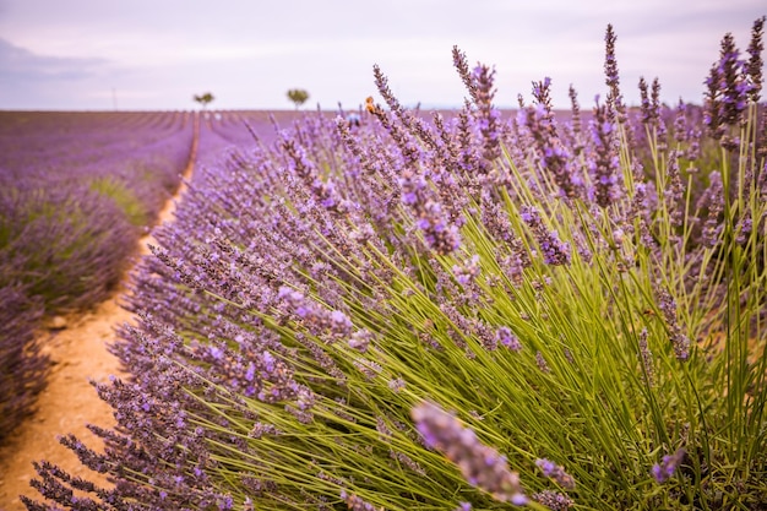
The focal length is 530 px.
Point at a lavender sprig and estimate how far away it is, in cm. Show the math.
Position in the image: (468, 454)
Edge pixels: (413, 407), (525, 503)
Span in pixels = √((525 − 413)² + (503 − 407)²) = 148 px
Physical span ≈ 5.0 cm
Distance from the camera = focal length × physical span ÷ span in pixels = 530 × 5.0 ÷ 148 = 17.9 cm
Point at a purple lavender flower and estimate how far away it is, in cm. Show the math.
Position in the image: (604, 157)
Edge pixels: (598, 96), (607, 206)
Span in pixels = √((607 − 598)² + (206 − 96)²) = 110 px
Physical span ≈ 6.0 cm
Distance from the camera = focal length × physical span ÷ span in pixels = 530 × 6.0 ÷ 110 = 28.9 cm
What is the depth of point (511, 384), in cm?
41.1
